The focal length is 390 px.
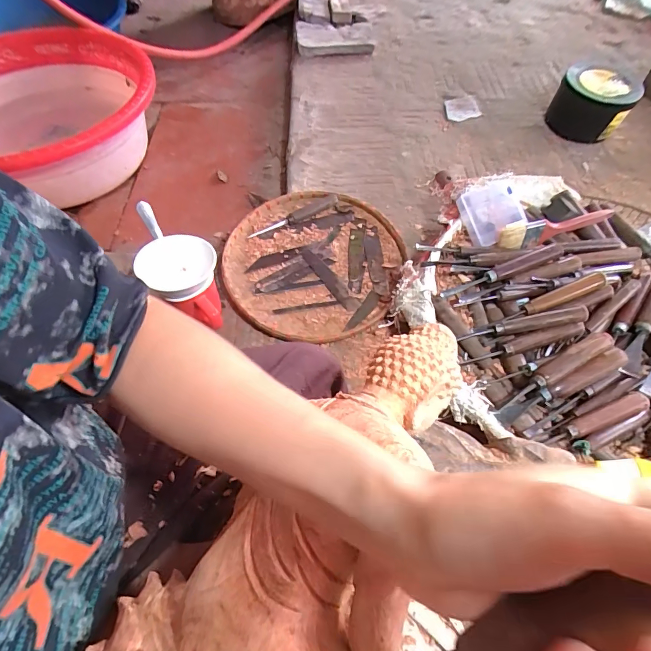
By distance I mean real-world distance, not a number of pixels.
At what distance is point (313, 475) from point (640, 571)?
0.362 feet

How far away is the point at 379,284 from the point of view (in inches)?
24.32

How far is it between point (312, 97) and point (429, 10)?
351 millimetres

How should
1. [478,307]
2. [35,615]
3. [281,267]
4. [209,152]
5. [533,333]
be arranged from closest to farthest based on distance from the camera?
[35,615] < [533,333] < [478,307] < [281,267] < [209,152]

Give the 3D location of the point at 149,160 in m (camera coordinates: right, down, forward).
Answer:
(-0.400, -0.375, 0.877)

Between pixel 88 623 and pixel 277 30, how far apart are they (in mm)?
1351

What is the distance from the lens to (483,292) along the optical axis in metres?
0.52

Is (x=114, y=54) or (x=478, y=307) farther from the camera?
(x=114, y=54)

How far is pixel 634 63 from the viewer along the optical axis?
0.88 m

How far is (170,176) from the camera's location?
858 millimetres

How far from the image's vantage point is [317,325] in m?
0.58

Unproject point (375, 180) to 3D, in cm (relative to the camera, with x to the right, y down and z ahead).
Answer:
(9.9, -28.8, 76.6)

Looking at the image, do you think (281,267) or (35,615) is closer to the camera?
(35,615)

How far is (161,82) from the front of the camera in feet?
3.42

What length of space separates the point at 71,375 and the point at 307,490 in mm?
167

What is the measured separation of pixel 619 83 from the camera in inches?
26.96

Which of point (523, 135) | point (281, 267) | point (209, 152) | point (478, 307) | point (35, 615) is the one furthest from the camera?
point (209, 152)

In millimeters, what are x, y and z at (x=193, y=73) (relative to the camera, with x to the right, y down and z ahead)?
(-359, -684, 1049)

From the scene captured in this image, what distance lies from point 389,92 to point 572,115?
390 mm

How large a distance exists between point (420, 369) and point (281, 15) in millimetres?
1208

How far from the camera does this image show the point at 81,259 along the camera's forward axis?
0.23 m

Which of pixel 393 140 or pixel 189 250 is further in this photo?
pixel 393 140

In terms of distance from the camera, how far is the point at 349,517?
15.6cm
